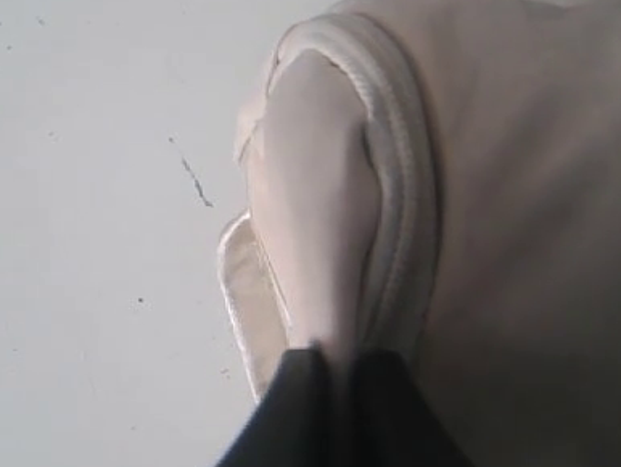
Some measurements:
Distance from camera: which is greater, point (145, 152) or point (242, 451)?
point (145, 152)
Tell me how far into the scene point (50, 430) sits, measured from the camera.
approximately 365 mm
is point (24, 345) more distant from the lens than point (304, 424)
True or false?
true
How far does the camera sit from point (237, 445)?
approximately 91 mm
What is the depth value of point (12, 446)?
approximately 372 mm
